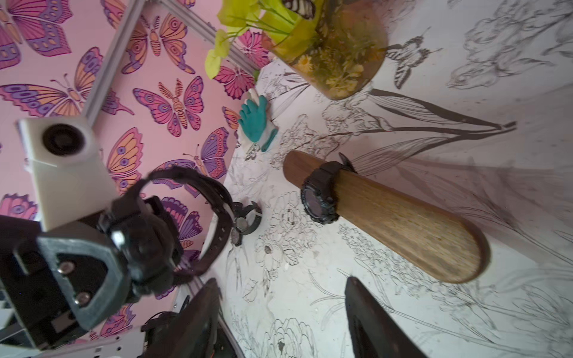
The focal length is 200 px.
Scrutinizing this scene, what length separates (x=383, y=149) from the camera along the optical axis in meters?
0.304

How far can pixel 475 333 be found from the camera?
18.7 cm

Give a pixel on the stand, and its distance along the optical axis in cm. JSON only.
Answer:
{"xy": [403, 223], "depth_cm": 18.3}

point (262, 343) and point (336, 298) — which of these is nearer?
point (336, 298)

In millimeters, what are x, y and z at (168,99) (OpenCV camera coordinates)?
(-365, -230, 650)

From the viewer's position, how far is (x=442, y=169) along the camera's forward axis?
24.2 cm

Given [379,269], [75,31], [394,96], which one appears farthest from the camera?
[75,31]

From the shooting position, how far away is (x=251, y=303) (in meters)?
0.420

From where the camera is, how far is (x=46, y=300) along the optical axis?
0.134 metres

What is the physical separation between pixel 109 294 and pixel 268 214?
0.353 metres

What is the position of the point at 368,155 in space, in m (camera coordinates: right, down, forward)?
(0.138, -0.030, 0.320)

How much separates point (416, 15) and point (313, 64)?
186mm

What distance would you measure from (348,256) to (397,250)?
0.121m

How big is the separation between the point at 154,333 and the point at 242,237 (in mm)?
240

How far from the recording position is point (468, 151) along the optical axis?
0.229 metres

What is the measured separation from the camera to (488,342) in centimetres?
18.0

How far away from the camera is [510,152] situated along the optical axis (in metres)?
0.204

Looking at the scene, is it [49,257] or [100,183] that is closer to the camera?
[49,257]
